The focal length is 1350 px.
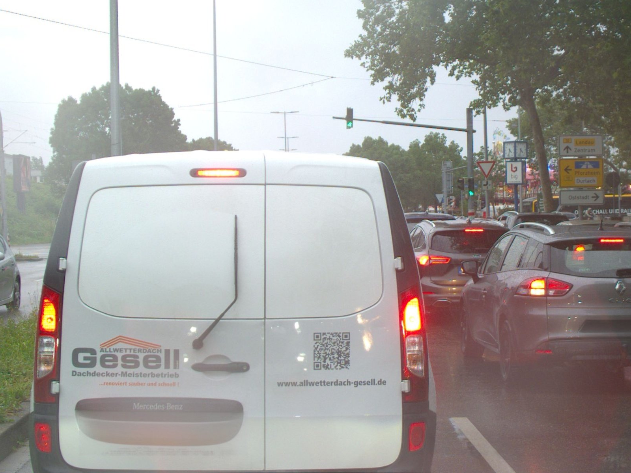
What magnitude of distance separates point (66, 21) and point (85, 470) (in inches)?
71.6

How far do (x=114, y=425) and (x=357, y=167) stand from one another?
146 cm

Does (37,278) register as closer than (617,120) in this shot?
Yes

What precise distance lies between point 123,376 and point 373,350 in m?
1.02

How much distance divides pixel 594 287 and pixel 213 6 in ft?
21.9

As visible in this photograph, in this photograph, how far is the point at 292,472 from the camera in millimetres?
5453

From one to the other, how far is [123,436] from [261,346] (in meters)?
0.67

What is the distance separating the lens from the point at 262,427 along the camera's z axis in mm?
5440

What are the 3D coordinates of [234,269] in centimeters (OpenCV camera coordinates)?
(-33, 13, 550)

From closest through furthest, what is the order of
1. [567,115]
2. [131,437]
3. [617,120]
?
[131,437] → [567,115] → [617,120]

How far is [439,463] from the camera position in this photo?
18.1 feet

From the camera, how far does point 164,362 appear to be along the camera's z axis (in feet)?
18.1

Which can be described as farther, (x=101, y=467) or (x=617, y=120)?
(x=617, y=120)

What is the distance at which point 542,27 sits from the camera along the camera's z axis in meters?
37.7

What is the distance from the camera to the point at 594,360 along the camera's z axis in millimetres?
11345

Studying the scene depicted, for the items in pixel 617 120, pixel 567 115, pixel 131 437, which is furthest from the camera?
pixel 617 120

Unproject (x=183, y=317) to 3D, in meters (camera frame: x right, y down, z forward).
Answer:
(-0.54, 0.33, 5.49)

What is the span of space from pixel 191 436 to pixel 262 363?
0.41m

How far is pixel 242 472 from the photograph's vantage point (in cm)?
545

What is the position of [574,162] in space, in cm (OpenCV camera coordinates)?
(833, -236, 4353)

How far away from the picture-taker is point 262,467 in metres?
5.45

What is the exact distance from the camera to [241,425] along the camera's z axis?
17.9 feet
